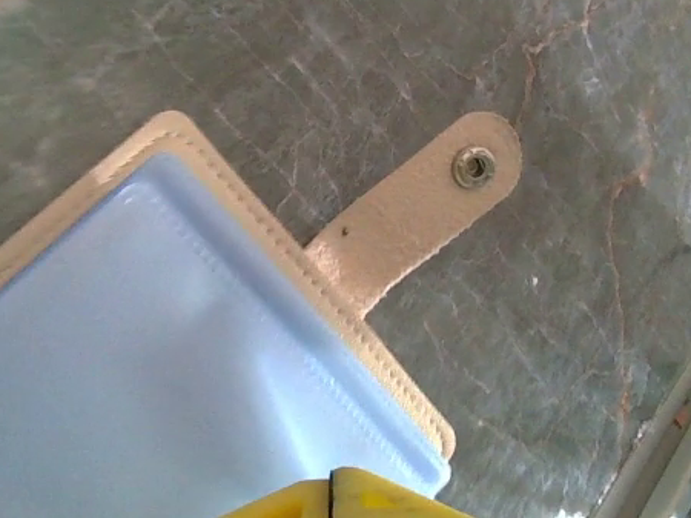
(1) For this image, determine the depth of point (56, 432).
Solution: 4 inches
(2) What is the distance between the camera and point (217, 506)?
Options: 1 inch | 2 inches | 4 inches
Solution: 4 inches
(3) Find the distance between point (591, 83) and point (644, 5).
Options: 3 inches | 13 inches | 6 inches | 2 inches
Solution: 3 inches
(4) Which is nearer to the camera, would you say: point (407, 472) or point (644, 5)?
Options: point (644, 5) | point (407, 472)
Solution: point (407, 472)
